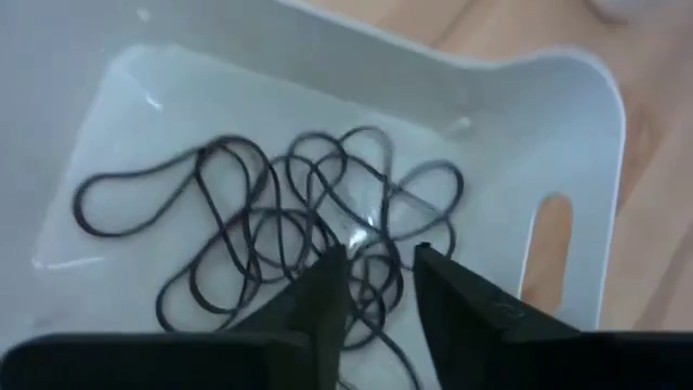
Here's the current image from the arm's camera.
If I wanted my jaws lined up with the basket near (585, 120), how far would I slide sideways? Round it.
Roughly 7 centimeters to the right for the basket near (585, 120).

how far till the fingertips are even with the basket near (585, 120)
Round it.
Looks like 2 centimeters.

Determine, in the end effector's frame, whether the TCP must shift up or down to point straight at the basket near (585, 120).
For pointing at the basket near (585, 120), the required vertical shift in the end effector's frame is up.

